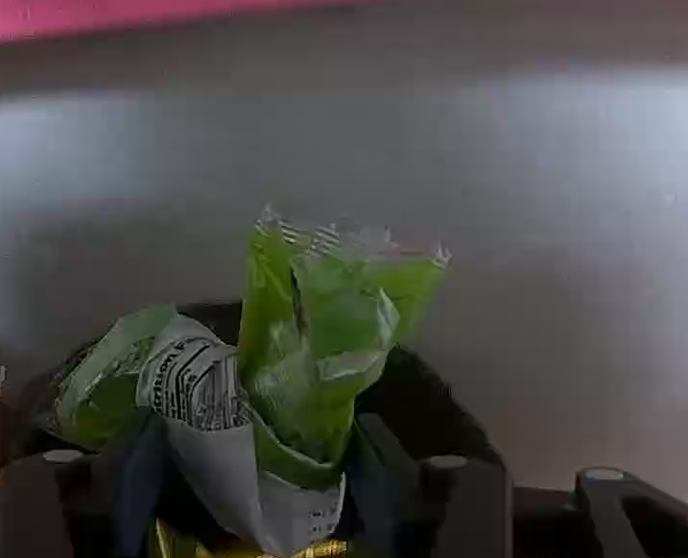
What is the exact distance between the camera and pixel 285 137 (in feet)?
0.967

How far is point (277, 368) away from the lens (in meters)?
0.138

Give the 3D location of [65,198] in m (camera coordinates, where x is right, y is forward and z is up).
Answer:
(-0.142, 0.345, 0.041)

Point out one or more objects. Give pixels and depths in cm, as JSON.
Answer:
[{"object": "green wrapper", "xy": [320, 354], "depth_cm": 13.4}]

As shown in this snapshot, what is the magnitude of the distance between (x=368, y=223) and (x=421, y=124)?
0.061 meters

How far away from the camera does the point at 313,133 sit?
0.291 metres

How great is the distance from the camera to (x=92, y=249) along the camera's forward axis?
1.221 feet

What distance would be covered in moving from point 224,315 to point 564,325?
0.177 meters

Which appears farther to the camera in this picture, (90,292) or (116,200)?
(90,292)

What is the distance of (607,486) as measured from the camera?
0.293ft

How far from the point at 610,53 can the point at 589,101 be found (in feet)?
0.073

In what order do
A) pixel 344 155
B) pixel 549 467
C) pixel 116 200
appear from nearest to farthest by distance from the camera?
pixel 344 155, pixel 116 200, pixel 549 467

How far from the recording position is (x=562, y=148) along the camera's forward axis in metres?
0.275

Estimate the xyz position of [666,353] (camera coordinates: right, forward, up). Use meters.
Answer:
(0.173, 0.353, -0.040)

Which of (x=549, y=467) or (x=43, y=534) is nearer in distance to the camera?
(x=43, y=534)

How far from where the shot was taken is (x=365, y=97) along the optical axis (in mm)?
274

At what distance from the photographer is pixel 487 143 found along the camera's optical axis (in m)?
0.280

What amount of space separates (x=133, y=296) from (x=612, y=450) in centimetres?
31.1
